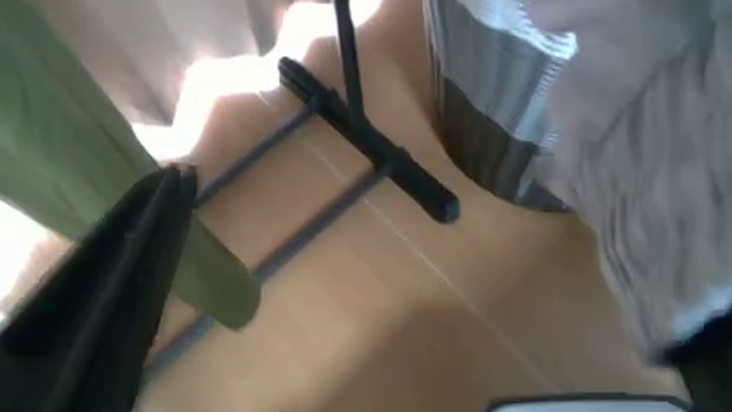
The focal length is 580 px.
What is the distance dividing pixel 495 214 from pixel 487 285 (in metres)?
0.11

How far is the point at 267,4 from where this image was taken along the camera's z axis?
0.85m

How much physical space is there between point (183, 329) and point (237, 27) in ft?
1.45

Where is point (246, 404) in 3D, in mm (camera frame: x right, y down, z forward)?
(-157, 256, 741)

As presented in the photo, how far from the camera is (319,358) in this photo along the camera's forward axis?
76.3cm

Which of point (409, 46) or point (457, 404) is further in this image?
point (409, 46)

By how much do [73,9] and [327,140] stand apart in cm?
39.1

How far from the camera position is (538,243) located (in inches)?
32.44

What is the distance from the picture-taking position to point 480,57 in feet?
2.06

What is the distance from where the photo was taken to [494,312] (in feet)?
2.57

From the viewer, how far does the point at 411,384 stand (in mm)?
746

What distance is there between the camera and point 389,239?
2.729 feet

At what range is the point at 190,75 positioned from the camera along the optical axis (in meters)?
0.87

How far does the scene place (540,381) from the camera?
74.5 cm

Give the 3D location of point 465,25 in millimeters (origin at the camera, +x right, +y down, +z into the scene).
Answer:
(104, -192, 609)

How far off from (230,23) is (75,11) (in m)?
0.22

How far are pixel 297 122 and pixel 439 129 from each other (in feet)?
0.73

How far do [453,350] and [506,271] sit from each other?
13.6 cm

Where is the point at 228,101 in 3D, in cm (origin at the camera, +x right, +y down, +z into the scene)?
(-22.8, -17.3, 94.1)
